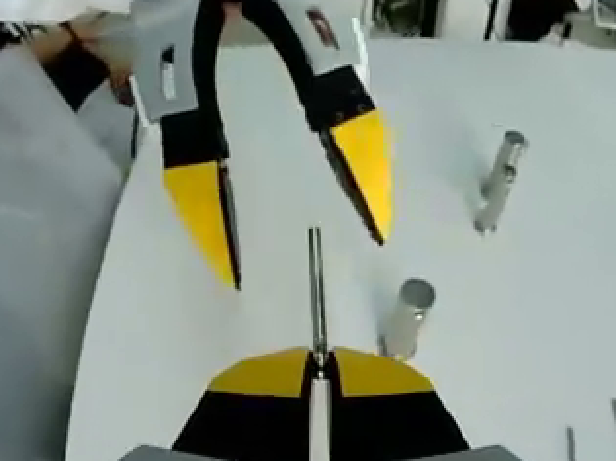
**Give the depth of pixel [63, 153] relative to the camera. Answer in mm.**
Roughly 301mm.

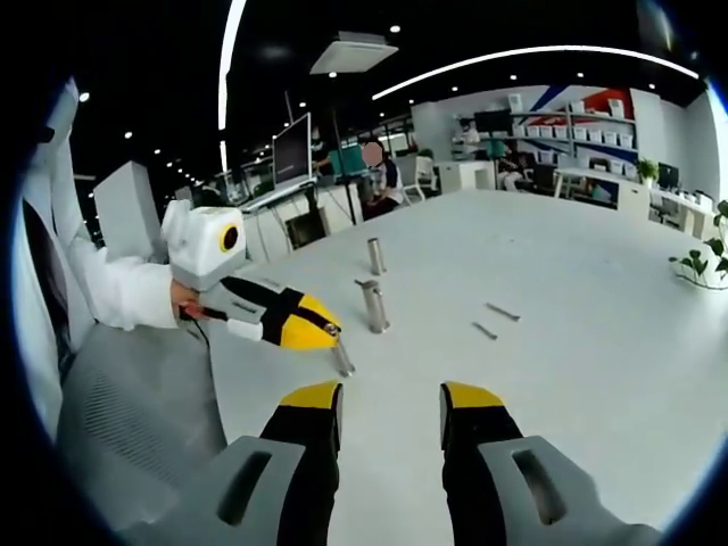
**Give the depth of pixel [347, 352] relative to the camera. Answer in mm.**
Roughly 272mm.

